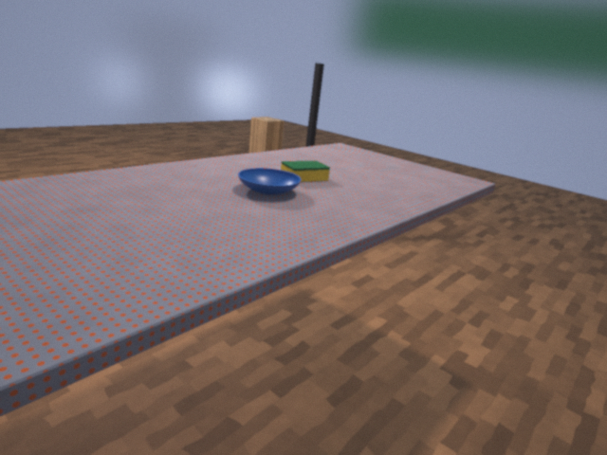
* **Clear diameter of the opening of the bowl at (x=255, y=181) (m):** 0.132
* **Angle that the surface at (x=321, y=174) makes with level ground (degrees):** 89
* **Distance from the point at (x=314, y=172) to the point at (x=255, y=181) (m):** 0.160
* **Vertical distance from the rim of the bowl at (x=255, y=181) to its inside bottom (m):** 0.032
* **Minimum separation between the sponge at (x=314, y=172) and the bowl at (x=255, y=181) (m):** 0.033
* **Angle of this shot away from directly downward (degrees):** 68
